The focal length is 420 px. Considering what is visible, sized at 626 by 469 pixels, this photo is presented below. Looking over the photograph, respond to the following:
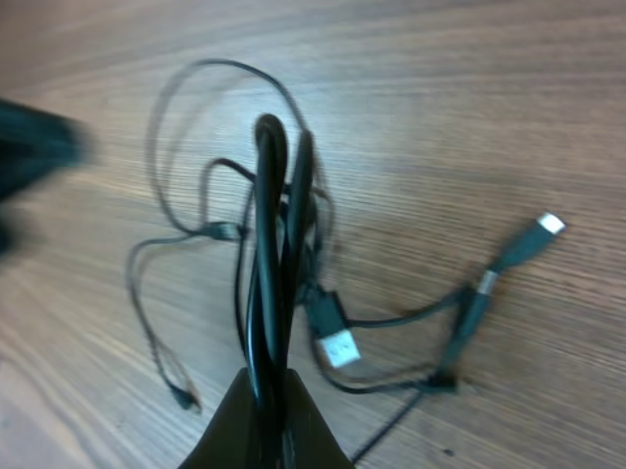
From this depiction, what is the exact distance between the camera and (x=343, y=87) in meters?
0.29

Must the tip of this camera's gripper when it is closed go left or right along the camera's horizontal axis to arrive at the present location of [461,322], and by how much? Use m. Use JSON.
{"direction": "right", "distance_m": 0.090}

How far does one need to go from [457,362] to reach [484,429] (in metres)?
0.04

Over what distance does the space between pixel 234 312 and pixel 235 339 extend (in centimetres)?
2.0

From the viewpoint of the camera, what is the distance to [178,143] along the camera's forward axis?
365 millimetres

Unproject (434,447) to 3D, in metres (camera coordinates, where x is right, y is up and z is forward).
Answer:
(0.066, -0.118, 0.240)

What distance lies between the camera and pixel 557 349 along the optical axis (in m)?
0.22

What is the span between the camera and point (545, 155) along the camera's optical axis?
0.748 feet

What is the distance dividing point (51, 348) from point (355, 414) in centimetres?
35.6

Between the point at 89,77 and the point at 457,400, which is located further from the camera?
the point at 89,77

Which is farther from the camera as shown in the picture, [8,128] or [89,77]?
[89,77]

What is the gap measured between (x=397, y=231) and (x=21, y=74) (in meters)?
0.56

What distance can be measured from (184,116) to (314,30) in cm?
13.6

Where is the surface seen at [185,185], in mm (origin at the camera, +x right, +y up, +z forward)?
(-110, 42, 355)

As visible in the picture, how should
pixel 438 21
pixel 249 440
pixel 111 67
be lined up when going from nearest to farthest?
pixel 249 440
pixel 438 21
pixel 111 67

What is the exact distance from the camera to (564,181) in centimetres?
22.3

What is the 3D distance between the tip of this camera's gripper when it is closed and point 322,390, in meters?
0.19

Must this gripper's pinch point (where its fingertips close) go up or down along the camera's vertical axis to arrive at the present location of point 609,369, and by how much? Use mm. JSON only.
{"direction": "down", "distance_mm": 27}

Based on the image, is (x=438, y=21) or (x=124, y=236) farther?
(x=124, y=236)

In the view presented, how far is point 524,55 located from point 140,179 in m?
0.32

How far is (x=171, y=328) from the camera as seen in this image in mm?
347

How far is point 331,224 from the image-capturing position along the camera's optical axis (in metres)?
0.28

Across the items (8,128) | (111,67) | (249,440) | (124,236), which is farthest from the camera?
(111,67)

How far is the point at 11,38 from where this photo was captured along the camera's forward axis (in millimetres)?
561

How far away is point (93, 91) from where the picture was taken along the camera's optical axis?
442 millimetres

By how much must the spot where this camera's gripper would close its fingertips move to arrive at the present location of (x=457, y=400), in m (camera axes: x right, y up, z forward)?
(0.087, -0.055, 0.143)

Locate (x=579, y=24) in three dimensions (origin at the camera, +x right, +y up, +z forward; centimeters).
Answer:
(13.4, 10.7, 22.7)
